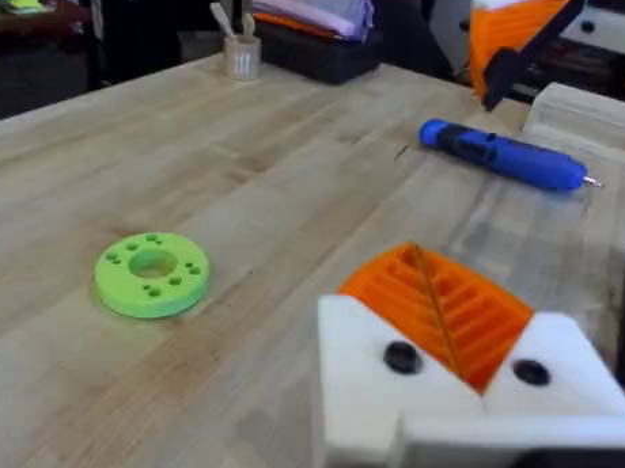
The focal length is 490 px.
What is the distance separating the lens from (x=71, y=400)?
30.3 centimetres

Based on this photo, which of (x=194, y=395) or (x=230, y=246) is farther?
(x=230, y=246)

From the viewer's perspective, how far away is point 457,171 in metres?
0.641

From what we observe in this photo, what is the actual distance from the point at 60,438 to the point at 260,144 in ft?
1.388

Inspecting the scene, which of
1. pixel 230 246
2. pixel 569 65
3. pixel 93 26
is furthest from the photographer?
pixel 93 26

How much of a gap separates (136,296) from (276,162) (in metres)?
0.284

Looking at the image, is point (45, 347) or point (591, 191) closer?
point (45, 347)

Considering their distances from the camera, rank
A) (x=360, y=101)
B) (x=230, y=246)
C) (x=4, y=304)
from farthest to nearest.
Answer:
(x=360, y=101)
(x=230, y=246)
(x=4, y=304)

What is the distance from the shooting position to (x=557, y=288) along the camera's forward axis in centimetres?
47.0

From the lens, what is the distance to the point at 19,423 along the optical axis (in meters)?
0.286

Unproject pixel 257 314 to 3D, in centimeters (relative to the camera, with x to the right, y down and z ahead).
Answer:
(-4.4, 6.3, 38.8)

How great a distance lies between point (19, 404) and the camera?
0.972 feet

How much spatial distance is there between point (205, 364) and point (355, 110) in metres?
0.525

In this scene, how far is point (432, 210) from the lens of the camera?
21.81 inches

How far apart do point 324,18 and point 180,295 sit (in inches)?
23.32

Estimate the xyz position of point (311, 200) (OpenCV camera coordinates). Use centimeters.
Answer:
(-0.1, -3.7, 53.7)

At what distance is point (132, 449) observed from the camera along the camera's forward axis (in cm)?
28.4

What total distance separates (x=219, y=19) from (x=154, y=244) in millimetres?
508

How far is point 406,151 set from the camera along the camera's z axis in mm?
670

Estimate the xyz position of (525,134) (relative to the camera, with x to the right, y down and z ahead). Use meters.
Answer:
(0.323, -0.151, 0.769)

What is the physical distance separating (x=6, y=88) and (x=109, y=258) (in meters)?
2.533

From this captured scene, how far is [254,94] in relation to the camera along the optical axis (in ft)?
2.482

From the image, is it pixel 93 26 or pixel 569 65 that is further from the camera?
pixel 93 26
